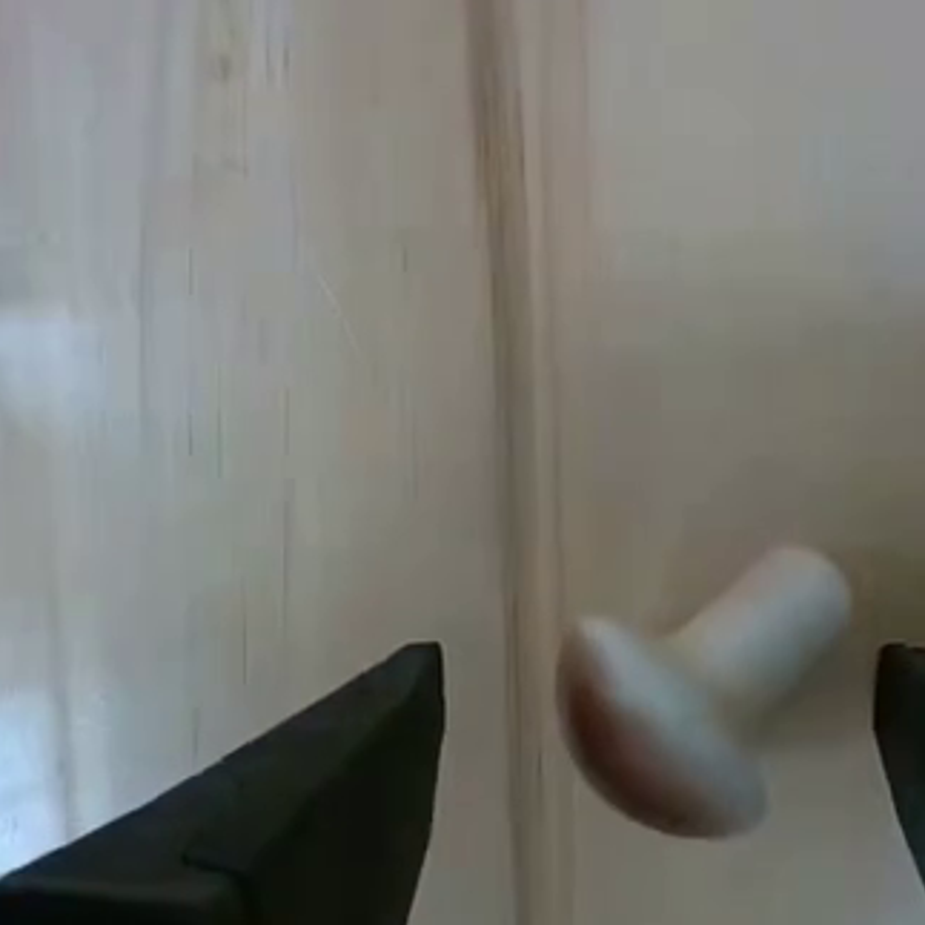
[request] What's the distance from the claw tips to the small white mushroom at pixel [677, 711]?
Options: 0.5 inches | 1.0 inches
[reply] 0.5 inches
